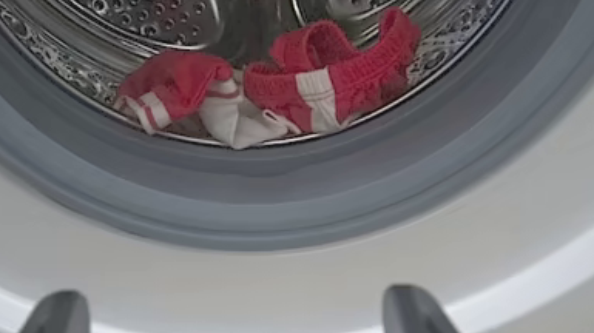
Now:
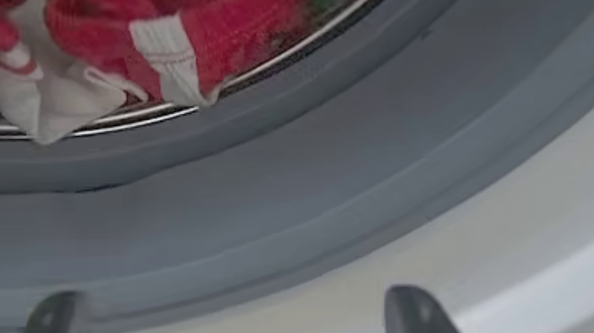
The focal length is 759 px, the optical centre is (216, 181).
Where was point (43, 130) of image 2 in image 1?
[236, 141]
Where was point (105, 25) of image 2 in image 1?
[280, 78]
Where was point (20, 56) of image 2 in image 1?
[231, 86]
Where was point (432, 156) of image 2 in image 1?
[469, 132]
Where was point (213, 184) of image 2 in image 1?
[337, 159]
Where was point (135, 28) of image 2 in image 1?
[299, 77]
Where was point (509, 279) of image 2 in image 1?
[540, 253]
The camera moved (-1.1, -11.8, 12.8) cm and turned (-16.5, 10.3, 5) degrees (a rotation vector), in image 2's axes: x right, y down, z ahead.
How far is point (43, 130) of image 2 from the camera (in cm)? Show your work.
In image 1: (236, 141)
Lens distortion: small
Corrected for the turn = (236, 141) rotated by (16.5, -10.3, -5) degrees = (81, -86)
Shift in y = -86 - 130 = -216 px
Pixels from centre = -86 - 181 = -267 px
Depth = (focal length * move down - pixels from centre * move ahead) / shift = (759 * (-11.8) - (-267) * 12.8) / (-216) = (-8956.2 - (-3417.6)) / (-216) = -5538.6 / (-216) = 25.6 cm
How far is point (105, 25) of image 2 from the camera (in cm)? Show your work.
In image 1: (280, 78)
Lens distortion: small
Corrected for the turn = (280, 78) rotated by (16.5, -10.3, -5) degrees = (122, -161)
Shift in y = -161 - 25 = -186 px
Pixels from centre = -161 - 181 = -342 px
Depth = (focal length * move down - pixels from centre * move ahead) / shift = (759 * (-11.8) - (-342) * 12.8) / (-186) = (-8956.2 - (-4377.6)) / (-186) = -4578.6 / (-186) = 24.6 cm
